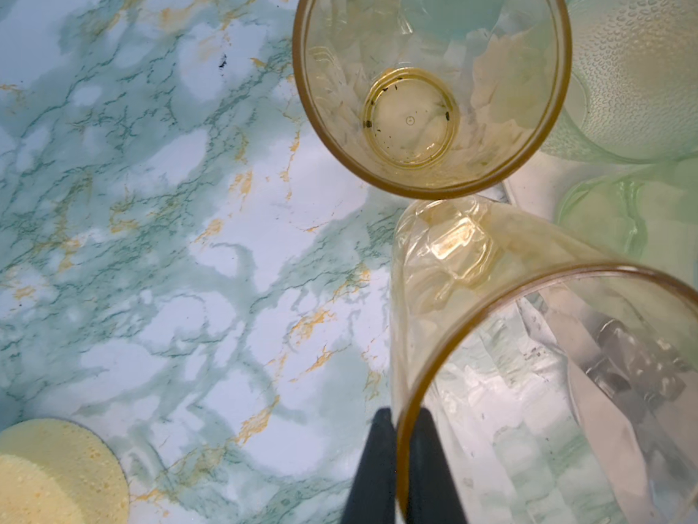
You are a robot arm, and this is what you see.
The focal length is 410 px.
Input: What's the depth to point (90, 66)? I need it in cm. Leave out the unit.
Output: 26.3
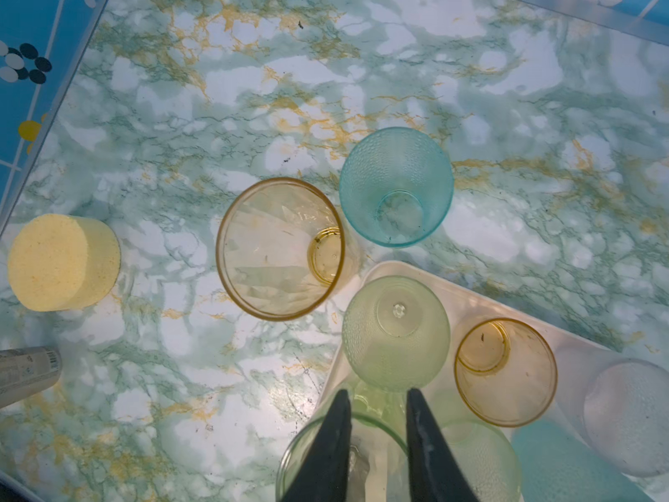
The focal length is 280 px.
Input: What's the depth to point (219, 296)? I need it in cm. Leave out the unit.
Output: 35.1
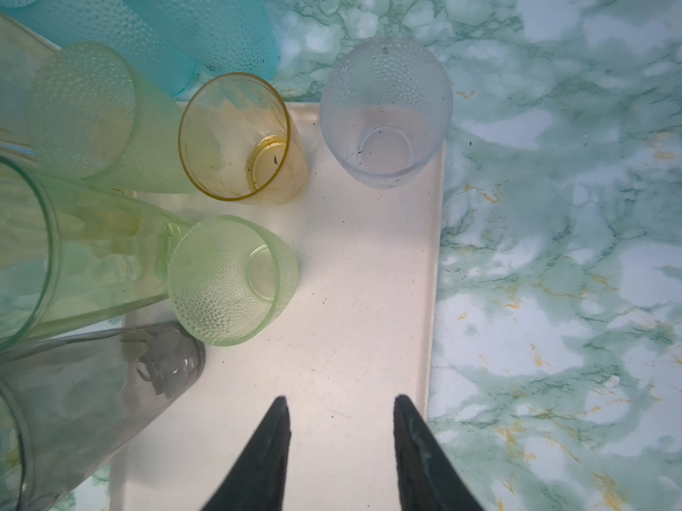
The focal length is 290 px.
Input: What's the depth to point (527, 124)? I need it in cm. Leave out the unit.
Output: 22.2
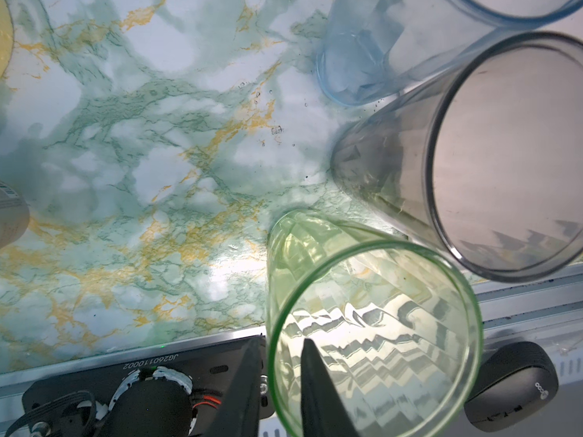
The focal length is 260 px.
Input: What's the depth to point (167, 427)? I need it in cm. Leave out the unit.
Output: 18.6
